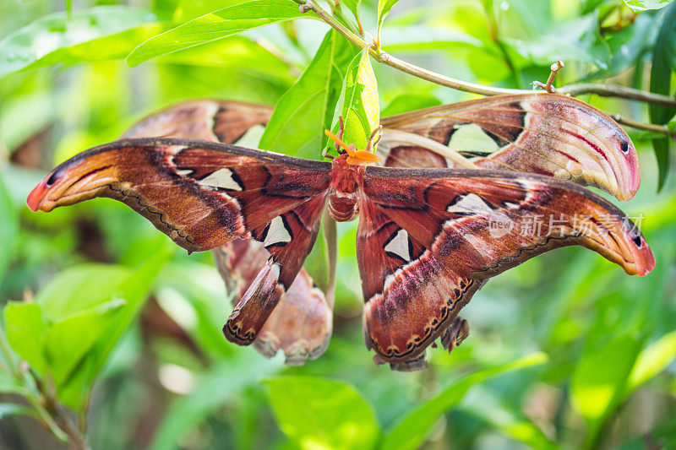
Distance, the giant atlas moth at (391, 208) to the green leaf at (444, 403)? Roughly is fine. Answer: about 138 millimetres
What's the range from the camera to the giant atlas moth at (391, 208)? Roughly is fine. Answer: about 289 millimetres
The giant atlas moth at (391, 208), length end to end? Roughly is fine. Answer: about 204 millimetres
